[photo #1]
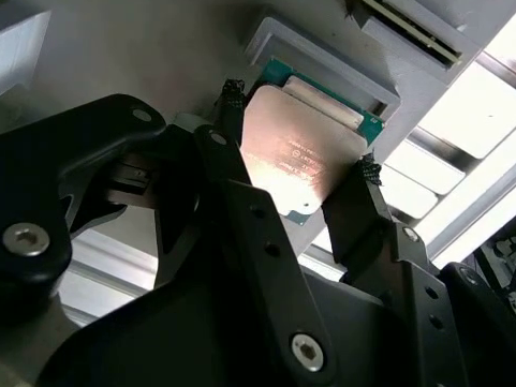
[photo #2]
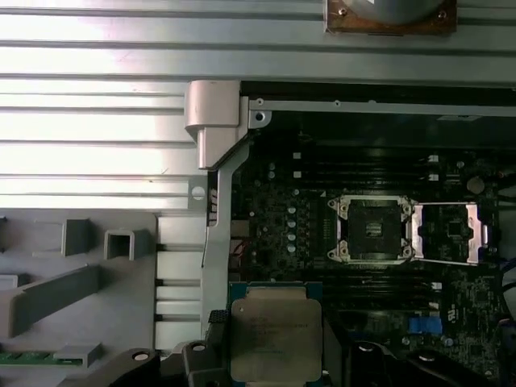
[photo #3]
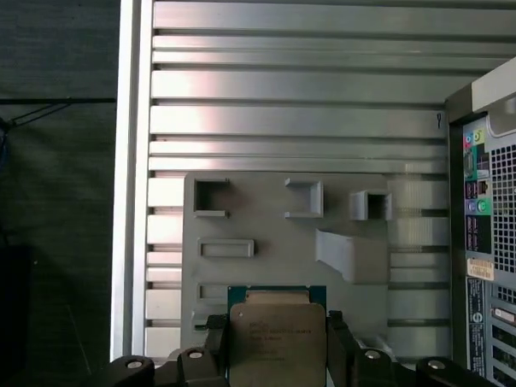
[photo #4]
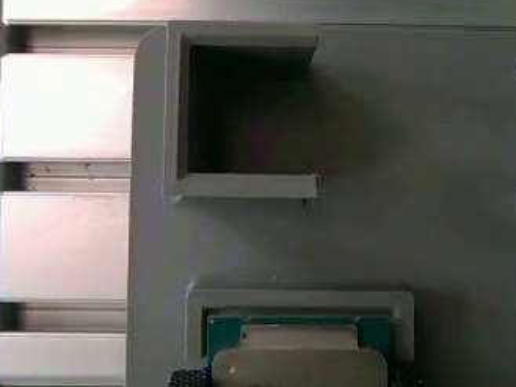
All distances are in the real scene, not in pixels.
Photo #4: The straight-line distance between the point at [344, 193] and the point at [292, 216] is 0.6 inches.
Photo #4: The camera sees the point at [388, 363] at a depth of 6.2 inches.
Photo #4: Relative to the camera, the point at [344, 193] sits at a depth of 6.8 inches.
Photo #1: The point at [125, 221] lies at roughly 8.2 inches from the camera.
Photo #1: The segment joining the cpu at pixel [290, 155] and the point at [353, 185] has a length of 0.9 inches.
